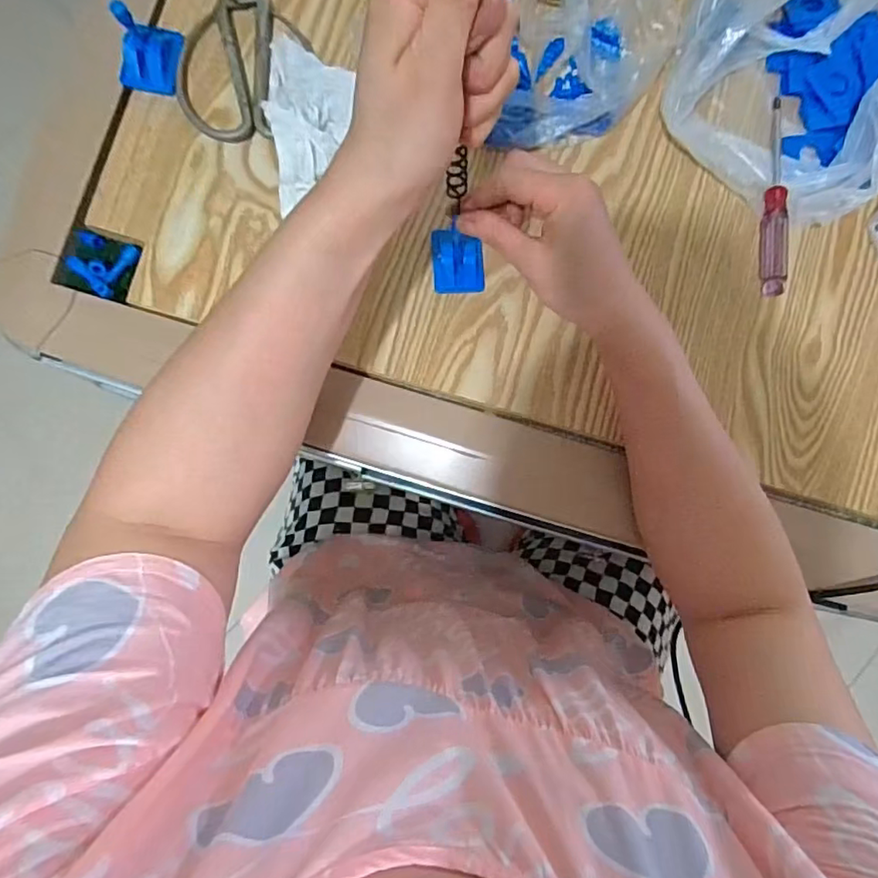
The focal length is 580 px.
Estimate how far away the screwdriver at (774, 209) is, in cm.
41.5
